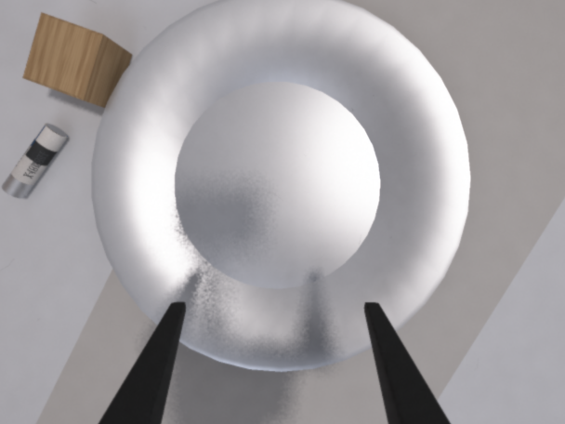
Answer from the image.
Prompt: Quick one: depth of the cube seen at [75, 60]?
A: 51.1 centimeters B: 79.2 centimeters C: 21.3 centimeters D: 33.0 centimeters
Response: C

Prompt: Give me the depth of the plate seen at [280, 178].
A: 38.2 centimeters B: 24.1 centimeters C: 60.4 centimeters D: 95.7 centimeters
Response: B

Prompt: What's the distance to pixel [493, 109] from the camera position?
A: 47.2 centimeters B: 23.2 centimeters C: 5.6 centimeters D: 11.4 centimeters
Response: B

Prompt: Estimate the distance between the camera and the battery seen at [34, 161].
A: 11.8 centimeters B: 24.4 centimeters C: 50.6 centimeters
Response: B

